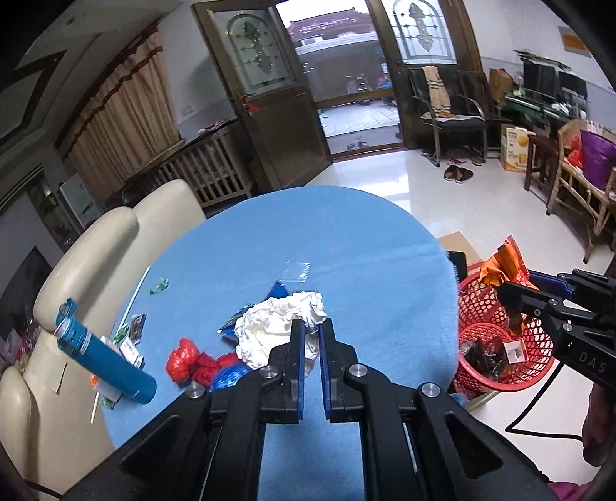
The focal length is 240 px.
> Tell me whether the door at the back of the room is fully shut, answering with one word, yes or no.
No
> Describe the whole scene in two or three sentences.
A round table with a blue covering stands in a living room, holding a blue cylindrical object, a crumpled white item and several small red and blue items. Black robotic grippers reach in from the bottom and the right, with an orange wrapper by the right one above a red plastic basket. Behind the table are cream seats, chairs and an open door leading outside.
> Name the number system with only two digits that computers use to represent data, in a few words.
Binary
> Where along the depth axis is the spot at (146,222), counting from the camera in inches? A rough figure will do. Reply in plain English.
Looking through the camera, the spot at (146,222) is about 29 inches away.
> distance from camera to the tabletop at (365,269) in inches? A rough figure will do. Reply in plain English.
Along the camera's viewing axis, the tabletop at (365,269) is 16 inches out.
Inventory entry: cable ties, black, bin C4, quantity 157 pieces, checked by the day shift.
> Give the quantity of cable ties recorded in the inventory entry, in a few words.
157 pieces
> what is the distance from camera to the spot at (223,177) minus the distance to the spot at (269,96)
Measure in inches. A rough figure will do. Reply in plain English.
Relative to the camera, the spot at (223,177) is deeper than the spot at (269,96) by 17 inches.
> Which sits further from the lens, the spot at (232,395) or the spot at (493,236)? Reply in plain English.
Of the spot at (493,236) and the spot at (232,395), the camera is farther from the spot at (493,236).
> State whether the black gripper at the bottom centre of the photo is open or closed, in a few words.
Slightly open
